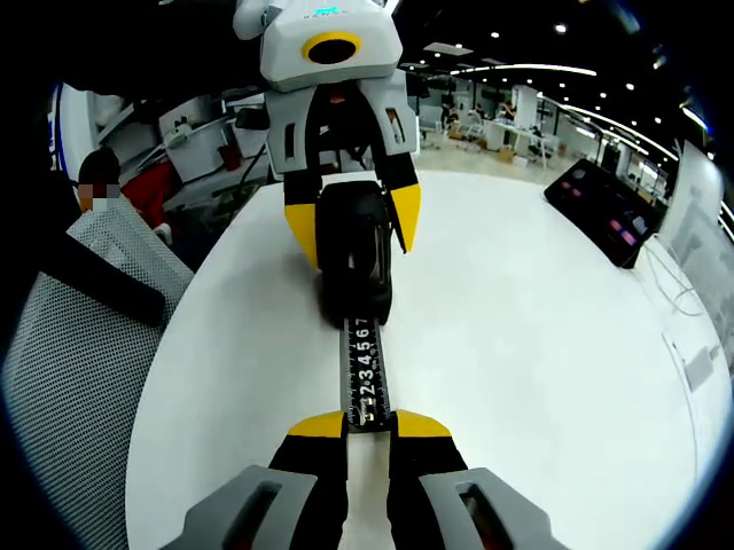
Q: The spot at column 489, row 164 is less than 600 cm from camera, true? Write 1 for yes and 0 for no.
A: 1
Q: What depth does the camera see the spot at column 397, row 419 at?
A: 9.5 cm from the camera.
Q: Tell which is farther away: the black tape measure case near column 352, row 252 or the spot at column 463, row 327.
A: The more distant is the spot at column 463, row 327.
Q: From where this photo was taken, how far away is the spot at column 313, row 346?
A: Approximately 16.9 cm.
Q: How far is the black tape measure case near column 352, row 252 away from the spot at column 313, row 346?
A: 7.4 cm or so.
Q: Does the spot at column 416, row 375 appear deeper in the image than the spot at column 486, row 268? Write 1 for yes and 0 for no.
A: 0
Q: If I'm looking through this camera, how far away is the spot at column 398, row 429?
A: It's about 8.6 cm away.
